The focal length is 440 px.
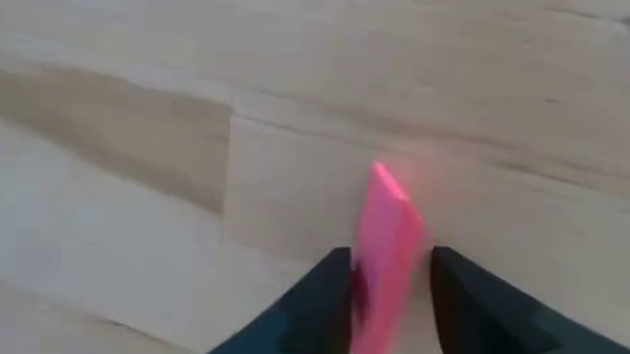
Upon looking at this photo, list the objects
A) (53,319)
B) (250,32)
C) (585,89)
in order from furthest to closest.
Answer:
(53,319), (250,32), (585,89)

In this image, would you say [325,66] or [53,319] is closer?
[325,66]

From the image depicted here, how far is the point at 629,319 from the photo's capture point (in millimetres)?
92

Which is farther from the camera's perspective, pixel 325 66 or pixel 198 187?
pixel 198 187

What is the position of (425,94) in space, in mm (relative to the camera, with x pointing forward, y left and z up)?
(94, -24, 18)

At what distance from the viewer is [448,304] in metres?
0.091

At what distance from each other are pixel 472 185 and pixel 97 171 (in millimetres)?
104

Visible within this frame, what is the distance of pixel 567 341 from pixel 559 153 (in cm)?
4.3

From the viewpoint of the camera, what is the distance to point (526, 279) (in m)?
0.098

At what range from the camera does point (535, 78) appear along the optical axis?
0.085m

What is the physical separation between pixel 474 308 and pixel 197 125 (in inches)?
3.13

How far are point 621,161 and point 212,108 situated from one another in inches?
3.66

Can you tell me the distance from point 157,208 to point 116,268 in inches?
1.16

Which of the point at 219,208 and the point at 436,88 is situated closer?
the point at 436,88

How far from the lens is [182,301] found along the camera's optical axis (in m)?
0.138

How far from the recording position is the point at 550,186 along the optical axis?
0.296ft

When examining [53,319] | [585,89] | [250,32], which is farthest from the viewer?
[53,319]

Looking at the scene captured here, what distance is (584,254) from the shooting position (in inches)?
3.61

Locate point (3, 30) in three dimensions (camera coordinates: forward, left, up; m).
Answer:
(0.129, 0.084, 0.040)

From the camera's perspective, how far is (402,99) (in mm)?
96

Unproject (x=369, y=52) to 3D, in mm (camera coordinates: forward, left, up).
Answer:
(96, -12, 27)

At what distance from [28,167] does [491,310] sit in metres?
0.139

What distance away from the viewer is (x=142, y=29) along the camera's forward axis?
0.114 meters
